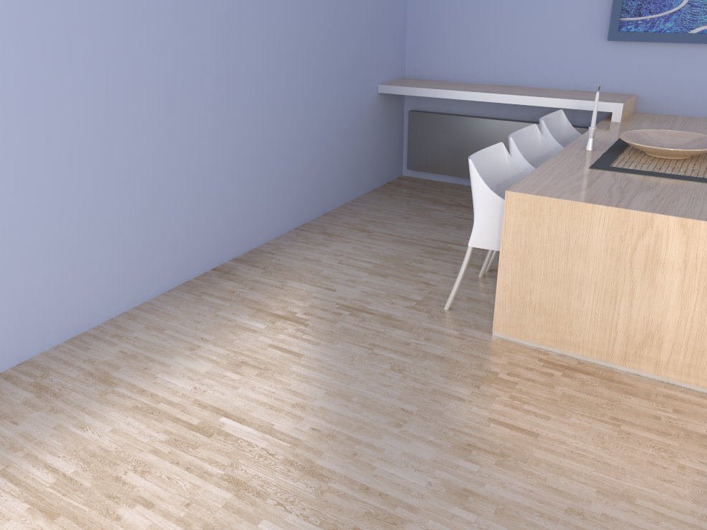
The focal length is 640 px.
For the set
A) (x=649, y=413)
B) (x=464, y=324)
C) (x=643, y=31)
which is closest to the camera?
(x=649, y=413)

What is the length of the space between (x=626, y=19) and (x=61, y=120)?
11.9ft

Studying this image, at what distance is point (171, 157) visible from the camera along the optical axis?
3.35m

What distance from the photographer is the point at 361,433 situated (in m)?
2.38

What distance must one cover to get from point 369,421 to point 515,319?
0.93 m

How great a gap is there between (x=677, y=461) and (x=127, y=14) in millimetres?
2946

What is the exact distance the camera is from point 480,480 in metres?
2.16

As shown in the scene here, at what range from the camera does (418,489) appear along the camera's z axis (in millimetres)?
2115

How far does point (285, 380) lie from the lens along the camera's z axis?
2.71 meters

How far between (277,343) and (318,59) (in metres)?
2.17

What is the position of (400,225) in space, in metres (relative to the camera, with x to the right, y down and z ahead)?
(0.33, -0.28, 4.49)

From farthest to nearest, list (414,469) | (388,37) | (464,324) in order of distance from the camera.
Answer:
(388,37), (464,324), (414,469)

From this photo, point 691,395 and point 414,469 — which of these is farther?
point 691,395

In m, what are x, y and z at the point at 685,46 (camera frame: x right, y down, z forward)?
(2.21, -1.45, 4.25)

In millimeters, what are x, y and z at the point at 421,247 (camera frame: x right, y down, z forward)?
(439, -111, 4104)

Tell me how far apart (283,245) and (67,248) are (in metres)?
1.49

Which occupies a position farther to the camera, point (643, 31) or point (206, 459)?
point (643, 31)

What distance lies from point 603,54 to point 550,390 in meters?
2.91

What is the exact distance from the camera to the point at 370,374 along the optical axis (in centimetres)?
275

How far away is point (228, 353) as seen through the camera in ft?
9.56

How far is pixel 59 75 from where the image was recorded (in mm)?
2721

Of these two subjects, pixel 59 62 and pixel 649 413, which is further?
pixel 59 62

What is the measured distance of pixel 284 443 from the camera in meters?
2.33
